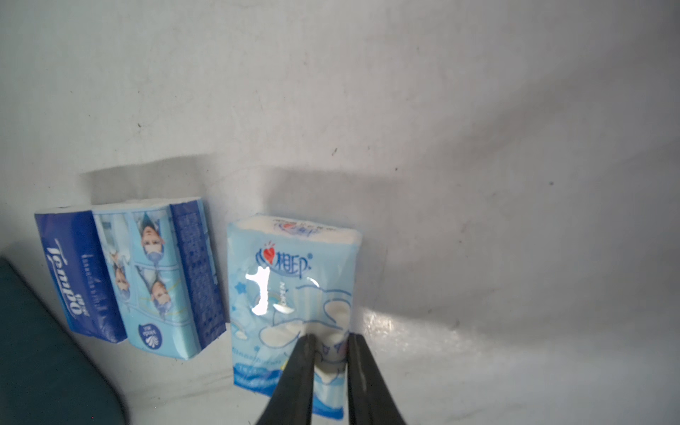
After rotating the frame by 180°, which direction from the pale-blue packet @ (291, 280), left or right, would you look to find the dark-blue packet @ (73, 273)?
right
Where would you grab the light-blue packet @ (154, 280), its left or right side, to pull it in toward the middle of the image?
right
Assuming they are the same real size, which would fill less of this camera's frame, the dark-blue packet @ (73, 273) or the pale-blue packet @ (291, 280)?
the dark-blue packet
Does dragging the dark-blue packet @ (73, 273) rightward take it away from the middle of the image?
no
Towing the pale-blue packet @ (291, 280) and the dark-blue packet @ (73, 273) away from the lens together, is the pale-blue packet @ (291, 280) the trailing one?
yes
